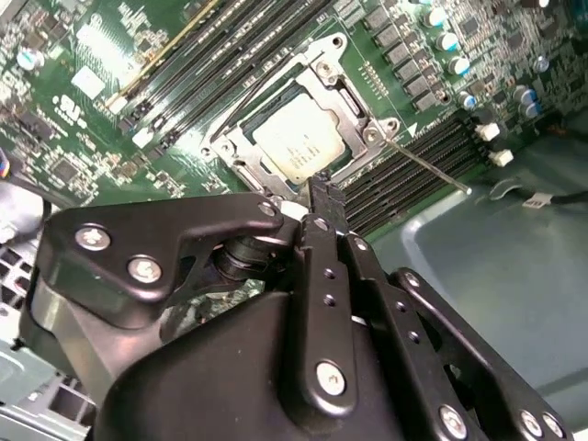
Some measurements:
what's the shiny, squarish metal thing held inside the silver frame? a cpu
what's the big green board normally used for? connecting computer parts together
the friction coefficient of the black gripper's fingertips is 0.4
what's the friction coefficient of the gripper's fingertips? 0.4
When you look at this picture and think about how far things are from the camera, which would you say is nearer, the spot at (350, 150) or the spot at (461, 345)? the spot at (461, 345)
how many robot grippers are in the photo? one
